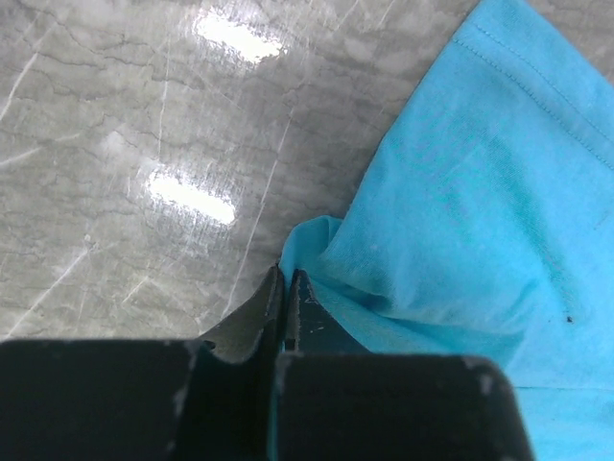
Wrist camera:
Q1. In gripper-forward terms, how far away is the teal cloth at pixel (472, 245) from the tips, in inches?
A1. 0.3 inches

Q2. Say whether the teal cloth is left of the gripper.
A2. No

